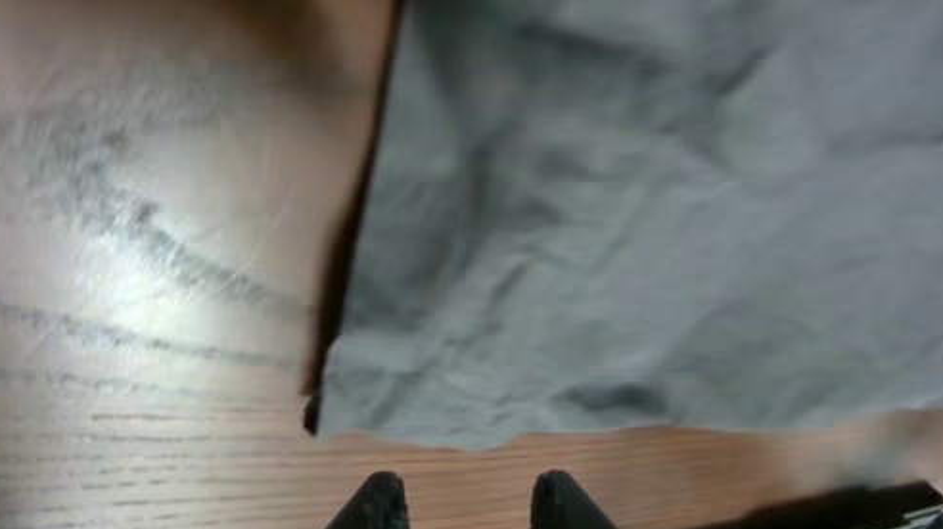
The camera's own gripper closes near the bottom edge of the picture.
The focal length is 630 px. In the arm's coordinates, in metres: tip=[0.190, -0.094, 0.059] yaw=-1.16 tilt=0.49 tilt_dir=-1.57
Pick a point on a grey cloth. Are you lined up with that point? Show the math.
Grey cloth: at (723, 206)
Spot straight below the gripper: (331, 258)
Gap right in the image ≈ 0.124 m
Gap up in the image ≈ -0.014 m, ignoring height (the point only appears above the landing spot because of the viewpoint)
Image right, in the arm's axes = (cos(yaw), sin(yaw)) = (cos(-1.16), sin(-1.16)) = (0.399, -0.917)
Image up, in the arm's axes = (-sin(yaw), cos(yaw)) = (0.917, 0.399)
Move = gap right × image right + gap up × image up = 0.124 × (0.399, -0.917) + (-0.014) × (0.917, 0.399) = (0.037, -0.119) m
Goal = tip + move = (0.190, -0.094) + (0.037, -0.119) = (0.227, -0.213) m
Distance to move = √(0.037² + (-0.119)²) = 0.125 m
Lined up (within 0.02 m)? 0.125 ≥ 0.02, so no
